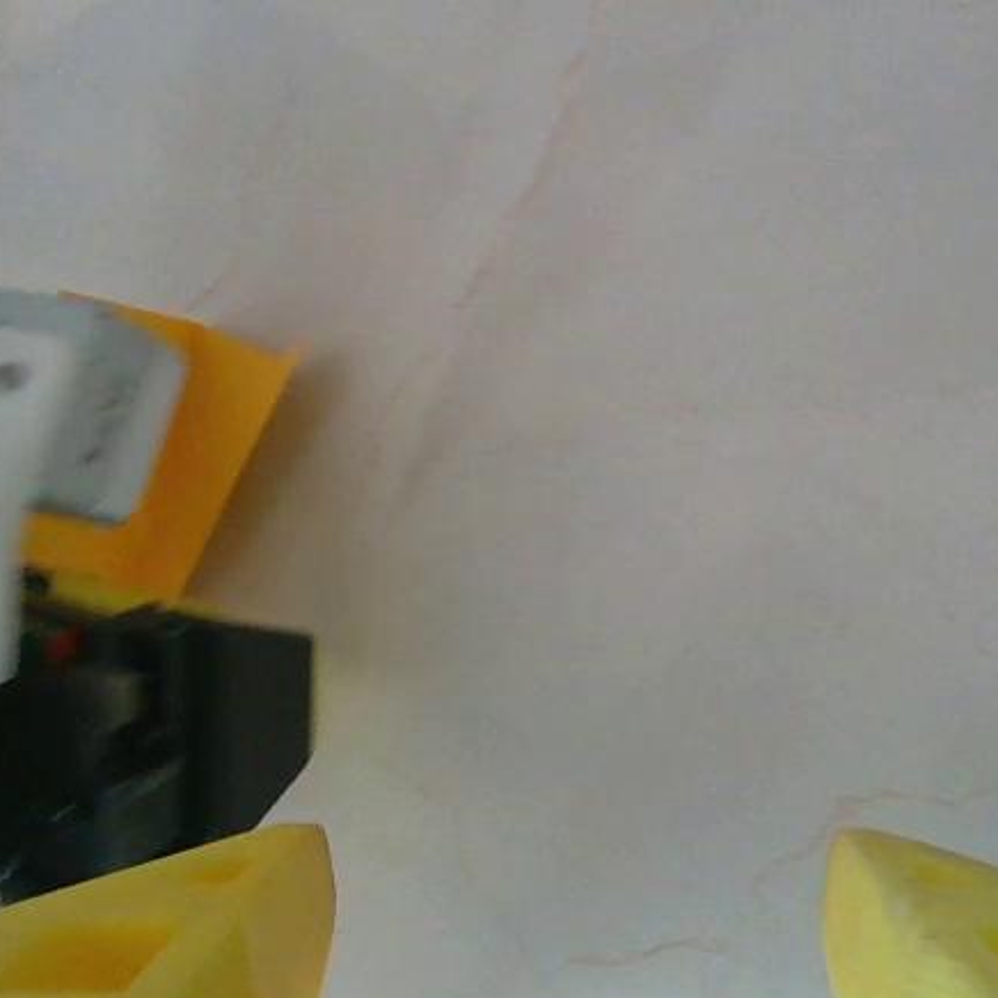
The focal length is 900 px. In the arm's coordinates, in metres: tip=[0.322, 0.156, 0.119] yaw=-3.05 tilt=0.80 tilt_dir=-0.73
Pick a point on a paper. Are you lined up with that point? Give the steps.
Paper: at (181, 447)
Where the gripper would land if lowered vertically: (877, 756)
Offset right in the picture ≈ -0.214 m
Offset up in the picture ≈ 0.083 m
Picture right, in the arm's axes = (cos(yaw), sin(yaw)) = (cos(-3.05), sin(-3.05)) = (-0.996, -0.091)
Picture up, in the arm's axes = (-sin(yaw), cos(yaw)) = (0.091, -0.996)
Move = offset right × picture right + offset up × picture up = -0.214 × (-0.996, -0.091) + 0.083 × (0.091, -0.996) = (0.221, -0.063) m
Target = tip + move = (0.322, 0.156) + (0.221, -0.063) = (0.543, 0.093) m
Length of the move = √(0.221² + (-0.063)²) = 0.230 m
Lined up (within 0.02 m)? 0.230 ≥ 0.02, so no
